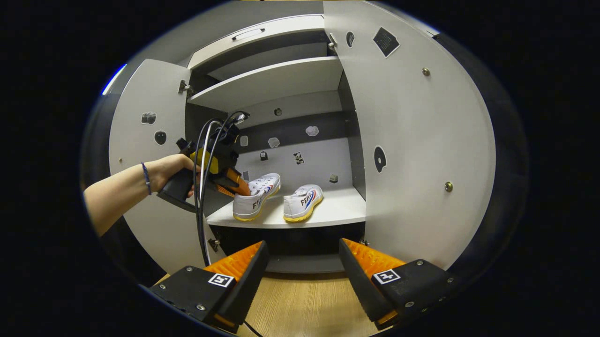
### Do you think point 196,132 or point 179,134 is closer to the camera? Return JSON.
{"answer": "point 179,134"}

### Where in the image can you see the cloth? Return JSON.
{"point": null}

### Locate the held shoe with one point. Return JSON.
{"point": [257, 197]}

